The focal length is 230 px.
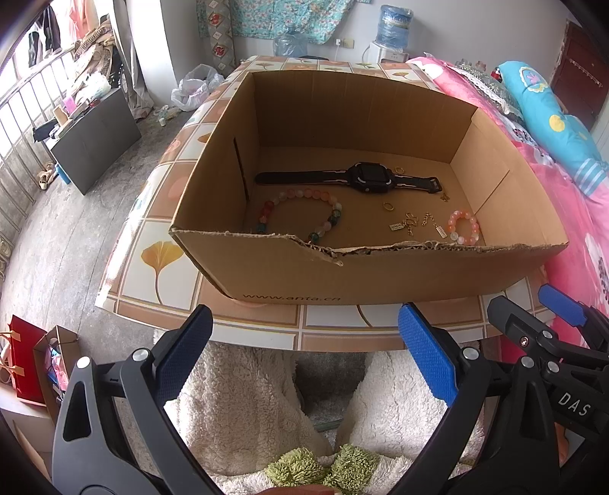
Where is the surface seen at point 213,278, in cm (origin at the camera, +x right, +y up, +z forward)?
(-6.4, -2.5, 15.0)

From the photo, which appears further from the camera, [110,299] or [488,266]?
[110,299]

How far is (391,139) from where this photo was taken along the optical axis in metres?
0.29

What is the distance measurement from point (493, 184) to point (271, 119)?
0.961ft

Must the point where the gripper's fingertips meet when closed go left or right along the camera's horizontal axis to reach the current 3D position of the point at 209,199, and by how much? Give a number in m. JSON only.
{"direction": "left", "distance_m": 0.062}

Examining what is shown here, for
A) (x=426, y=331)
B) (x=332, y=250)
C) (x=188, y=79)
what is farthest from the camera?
(x=188, y=79)

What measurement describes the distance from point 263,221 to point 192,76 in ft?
5.49

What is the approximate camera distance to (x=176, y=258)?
0.21 meters

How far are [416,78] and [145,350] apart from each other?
0.75 m

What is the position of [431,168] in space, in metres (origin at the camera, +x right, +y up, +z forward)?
(0.185, 0.109, 0.298)

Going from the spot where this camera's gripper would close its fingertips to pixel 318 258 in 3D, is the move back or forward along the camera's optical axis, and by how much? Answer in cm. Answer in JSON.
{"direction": "back", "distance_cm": 1.9}

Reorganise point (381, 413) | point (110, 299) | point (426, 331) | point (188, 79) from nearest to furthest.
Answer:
1. point (426, 331)
2. point (110, 299)
3. point (381, 413)
4. point (188, 79)

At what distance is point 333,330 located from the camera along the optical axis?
18.7 cm

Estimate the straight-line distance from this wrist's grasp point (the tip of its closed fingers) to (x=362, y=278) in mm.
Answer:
37

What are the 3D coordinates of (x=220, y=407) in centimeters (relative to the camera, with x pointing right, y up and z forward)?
(-7.8, -15.0, 16.3)

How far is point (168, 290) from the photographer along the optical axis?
0.634ft

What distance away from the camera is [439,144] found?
0.28 metres

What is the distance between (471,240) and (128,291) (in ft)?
1.30

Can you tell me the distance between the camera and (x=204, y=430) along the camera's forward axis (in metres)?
0.14

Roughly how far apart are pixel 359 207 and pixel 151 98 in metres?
1.91

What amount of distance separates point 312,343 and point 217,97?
0.47m

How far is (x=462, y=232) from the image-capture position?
243 millimetres

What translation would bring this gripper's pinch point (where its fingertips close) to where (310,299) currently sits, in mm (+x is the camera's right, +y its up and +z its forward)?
(3, -10, 49)

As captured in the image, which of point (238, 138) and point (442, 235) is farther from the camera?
point (442, 235)

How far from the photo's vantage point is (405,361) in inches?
8.88

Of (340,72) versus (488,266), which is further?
(340,72)

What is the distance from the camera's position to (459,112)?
9.09 inches
